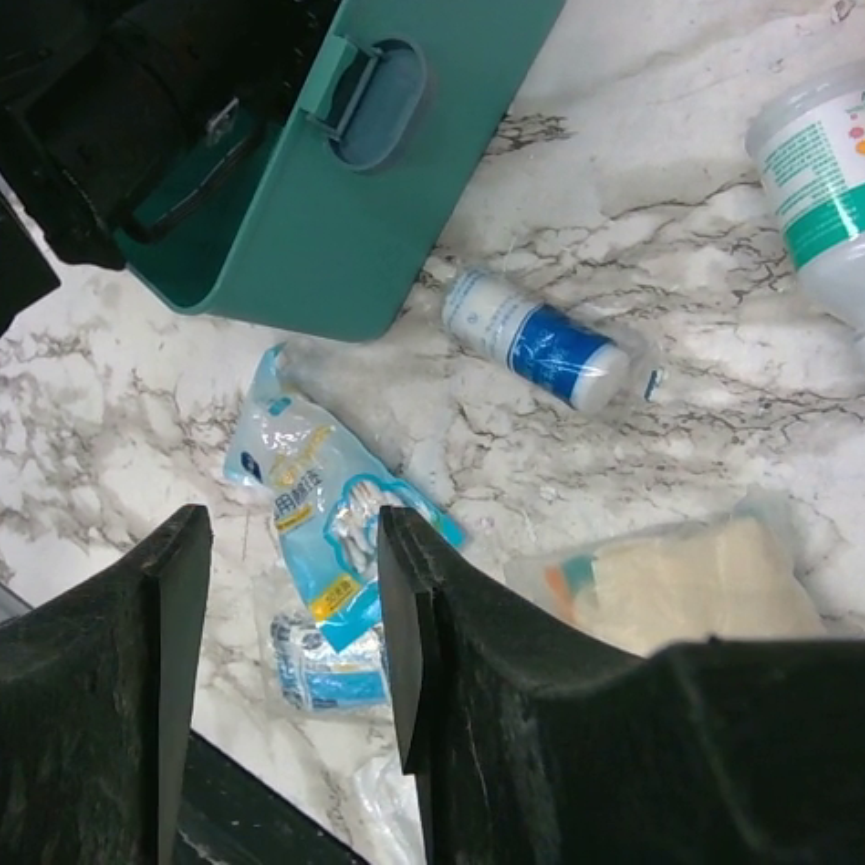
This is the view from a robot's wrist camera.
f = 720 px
Question: How wide does the white bottle near (x=515, y=331) measure, in mm?
Answer: Close to 31 mm.

Question: how long is the white bottle near (x=515, y=331) actually, not in the image
Measure in mm.
Answer: Around 85 mm, longest side.

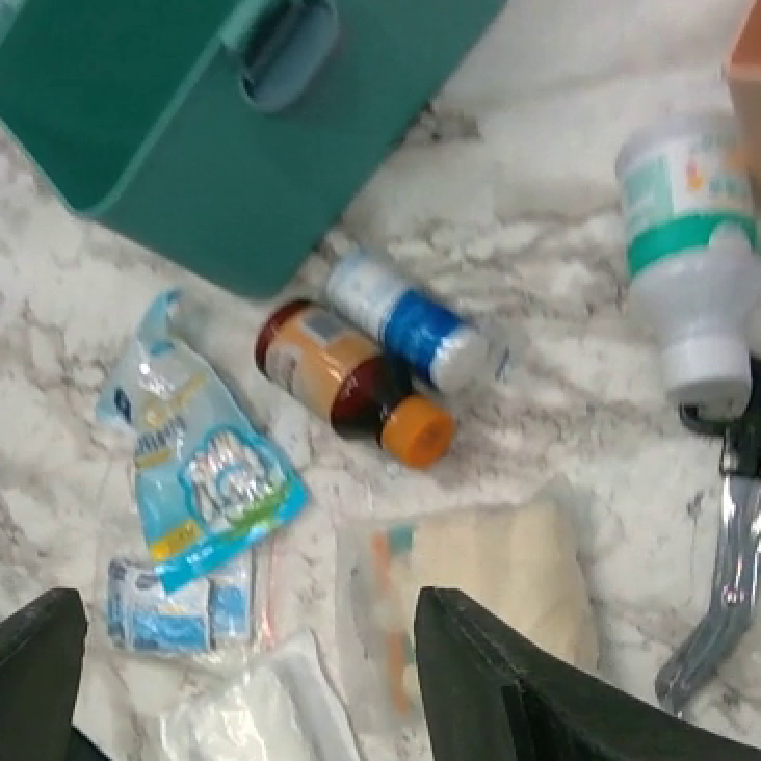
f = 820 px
Question: How wide does the brown bottle near (x=312, y=354) measure, in mm?
Answer: Close to 37 mm.

Question: how long is the brown bottle near (x=312, y=354) actually, not in the image
Measure in mm.
Answer: Around 103 mm, longest side.

